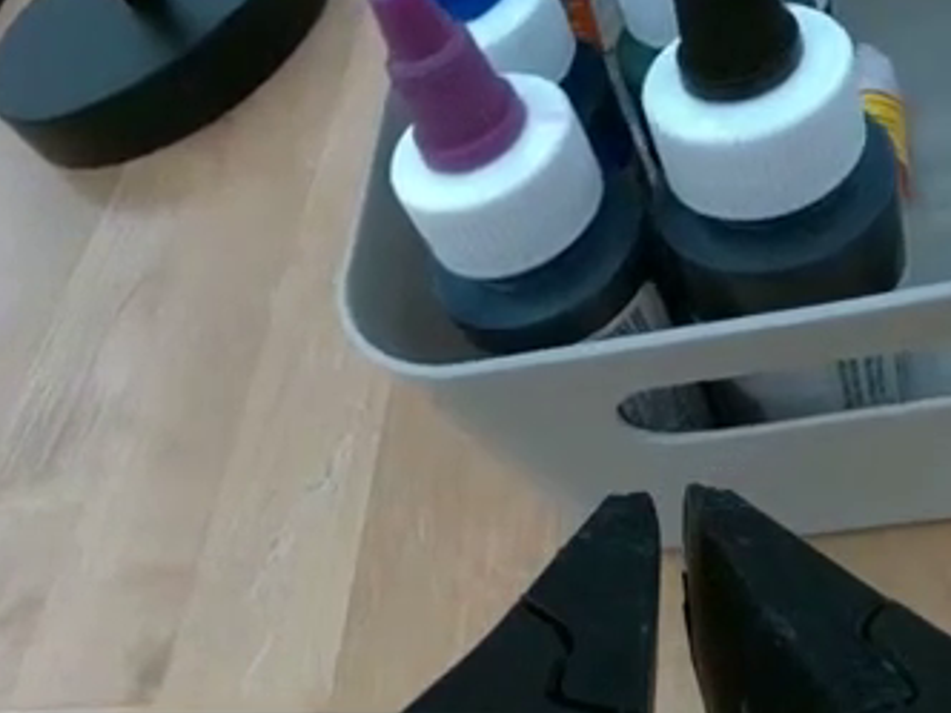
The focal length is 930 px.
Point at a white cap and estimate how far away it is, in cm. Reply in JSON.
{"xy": [499, 216], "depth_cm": 12.4}
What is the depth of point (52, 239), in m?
0.35
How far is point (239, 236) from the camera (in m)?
0.31
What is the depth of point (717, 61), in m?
0.11
